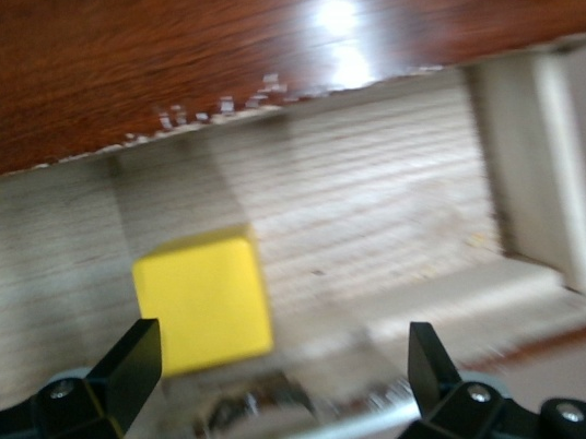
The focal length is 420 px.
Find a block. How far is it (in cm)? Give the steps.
Position in the image: (202, 299)
Edges: (142, 316), (265, 285)
Size in pixels = sqrt((265 - 142)^2 + (316 - 285)^2) = 127 px
Actual size: about 4.8 cm
Depth = focal length * actual size / size in pixels = 420 * 4.8 / 127 = 15.9 cm
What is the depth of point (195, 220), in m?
0.22
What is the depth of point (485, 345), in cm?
17.3
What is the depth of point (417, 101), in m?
0.23
